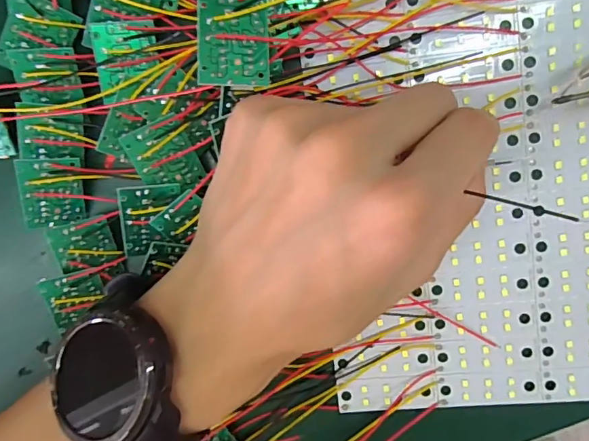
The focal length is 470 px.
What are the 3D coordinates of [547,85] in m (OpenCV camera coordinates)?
(0.107, -0.057, 0.198)

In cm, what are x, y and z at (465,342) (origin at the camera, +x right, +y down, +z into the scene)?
(7.8, 5.5, 22.0)

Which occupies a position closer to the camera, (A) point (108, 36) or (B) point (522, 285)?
(A) point (108, 36)

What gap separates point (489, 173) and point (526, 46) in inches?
2.16

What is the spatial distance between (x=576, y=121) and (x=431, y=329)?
0.110m

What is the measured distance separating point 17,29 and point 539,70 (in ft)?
0.735

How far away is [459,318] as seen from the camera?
0.219 meters

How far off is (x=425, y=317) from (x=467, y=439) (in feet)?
0.250

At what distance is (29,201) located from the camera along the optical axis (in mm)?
210

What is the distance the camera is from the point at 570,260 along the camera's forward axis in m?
0.209

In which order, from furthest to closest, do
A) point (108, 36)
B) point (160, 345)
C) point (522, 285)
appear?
point (522, 285) > point (108, 36) > point (160, 345)

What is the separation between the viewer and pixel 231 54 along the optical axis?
0.558ft

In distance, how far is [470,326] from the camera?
21.9cm

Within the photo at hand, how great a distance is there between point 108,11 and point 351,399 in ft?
0.677

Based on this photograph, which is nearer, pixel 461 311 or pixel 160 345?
pixel 160 345

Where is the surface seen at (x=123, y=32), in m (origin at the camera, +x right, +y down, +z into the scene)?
(-0.073, -0.081, 0.195)

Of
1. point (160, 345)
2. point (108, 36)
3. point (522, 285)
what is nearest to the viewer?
point (160, 345)

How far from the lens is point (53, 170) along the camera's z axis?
20.5 cm

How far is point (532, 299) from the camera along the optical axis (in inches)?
8.45

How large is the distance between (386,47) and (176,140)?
9.9 centimetres

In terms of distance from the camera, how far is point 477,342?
8.64 inches

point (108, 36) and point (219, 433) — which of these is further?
point (219, 433)

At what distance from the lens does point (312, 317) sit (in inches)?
5.98
